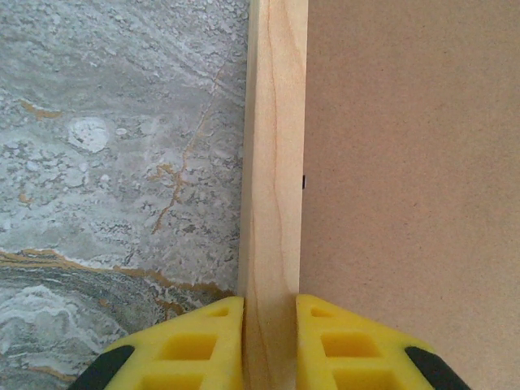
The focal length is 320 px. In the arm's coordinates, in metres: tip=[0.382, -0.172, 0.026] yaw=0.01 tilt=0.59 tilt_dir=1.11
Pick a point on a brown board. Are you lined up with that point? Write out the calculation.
Brown board: pixel (410, 225)
Spot straight below the gripper: (268, 315)
Gap right in the image ≈ 0.054 m
Gap up in the image ≈ 0.025 m
Image right, in the arm's axes = (cos(yaw), sin(yaw)) = (cos(0.01), sin(0.01)) = (1.000, 0.010)
Image up, in the arm's axes = (-sin(yaw), cos(yaw)) = (-0.010, 1.000)
Move = gap right · image right + gap up · image up = 0.054 · (1.000, 0.010) + 0.025 · (-0.010, 1.000) = (0.054, 0.026) m
New position = tip + move = (0.382, -0.172) + (0.054, 0.026) = (0.436, -0.146) m
Length of the move = √(0.054² + 0.026²) = 0.060 m
Lined up (within 0.02 m)? 0.060 ≥ 0.02, so no
